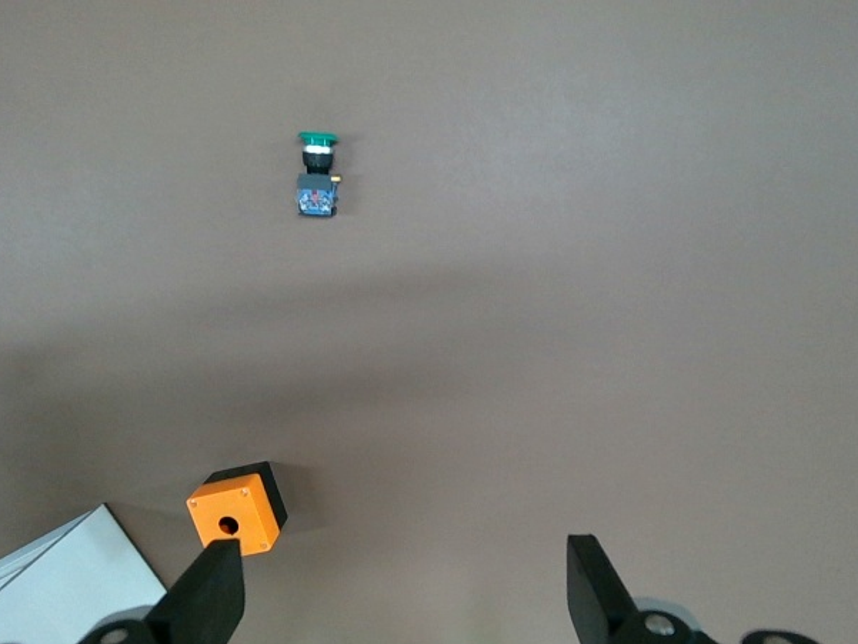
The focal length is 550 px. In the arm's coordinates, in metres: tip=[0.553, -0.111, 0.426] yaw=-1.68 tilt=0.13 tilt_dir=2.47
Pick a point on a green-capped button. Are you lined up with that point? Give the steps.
Green-capped button: pixel (316, 179)
Spot straight below the gripper: (455, 309)
Error right in the image ~ -0.133 m
Error up in the image ~ 0.134 m
Image right, in the arm's axes = (cos(yaw), sin(yaw)) = (cos(-1.68), sin(-1.68)) = (-0.109, -0.994)
Image up, in the arm's axes = (-sin(yaw), cos(yaw)) = (0.994, -0.109)
Move = error right * image right + error up * image up = -0.133 * (-0.109, -0.994) + 0.134 * (0.994, -0.109) = (0.148, 0.118) m
Target = tip + move = (0.553, -0.111) + (0.148, 0.118) = (0.701, 0.007) m
Distance to move = sqrt(0.148**2 + 0.118**2) = 0.189 m
Lined up (within 0.02 m)? 0.189 >= 0.02, so no
